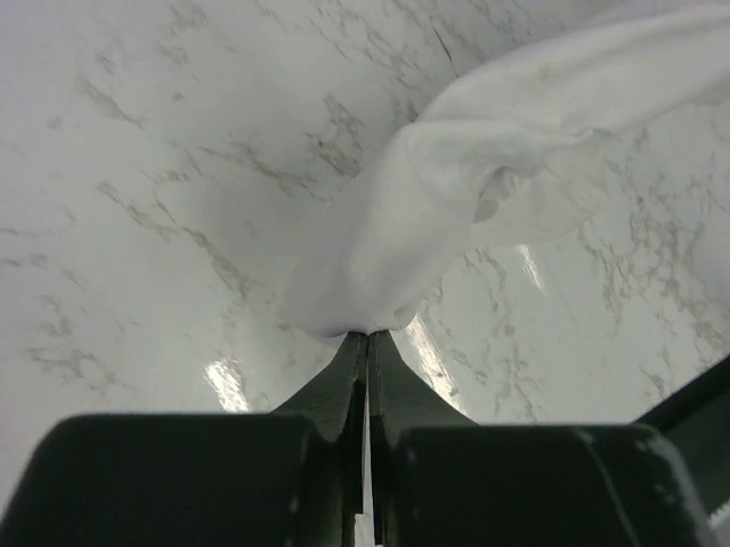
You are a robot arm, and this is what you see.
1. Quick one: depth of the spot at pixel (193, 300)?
0.424 meters
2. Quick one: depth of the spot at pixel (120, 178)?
0.419 meters
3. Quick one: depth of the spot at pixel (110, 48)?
0.427 meters
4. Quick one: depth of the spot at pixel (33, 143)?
0.404 meters
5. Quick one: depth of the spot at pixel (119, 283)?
0.410 meters
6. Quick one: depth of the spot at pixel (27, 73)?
0.408 meters
